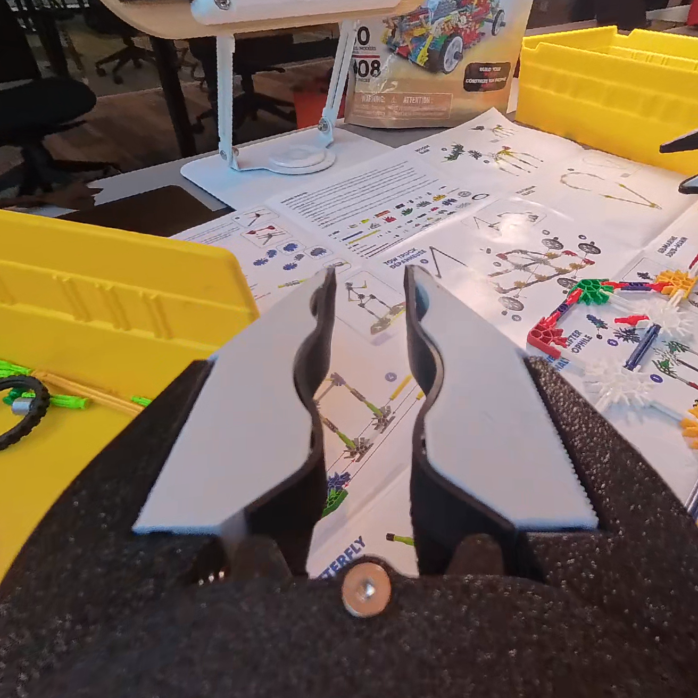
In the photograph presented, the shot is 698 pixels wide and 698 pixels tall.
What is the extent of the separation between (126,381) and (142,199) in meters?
0.266

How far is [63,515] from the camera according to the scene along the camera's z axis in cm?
6.9

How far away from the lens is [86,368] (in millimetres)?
246

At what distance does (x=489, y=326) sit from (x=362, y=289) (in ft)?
0.701

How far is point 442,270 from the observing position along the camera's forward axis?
32.8cm

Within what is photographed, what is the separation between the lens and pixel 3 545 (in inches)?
7.69

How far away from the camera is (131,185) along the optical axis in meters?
0.456

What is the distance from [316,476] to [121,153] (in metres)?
2.837

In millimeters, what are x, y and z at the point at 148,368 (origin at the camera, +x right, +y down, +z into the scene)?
(-101, 8, 228)

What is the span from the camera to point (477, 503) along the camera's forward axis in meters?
0.067

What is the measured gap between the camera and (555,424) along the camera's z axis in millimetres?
79

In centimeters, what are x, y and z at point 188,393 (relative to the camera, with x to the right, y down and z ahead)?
(-3.2, 0.8, 8.9)

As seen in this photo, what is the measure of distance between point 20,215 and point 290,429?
190 mm

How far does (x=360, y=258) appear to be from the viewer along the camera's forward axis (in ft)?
1.136

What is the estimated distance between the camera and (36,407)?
0.763 feet

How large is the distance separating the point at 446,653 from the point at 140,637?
0.034 m

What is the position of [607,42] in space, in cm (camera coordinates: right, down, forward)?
(39.3, -46.7, 58.9)
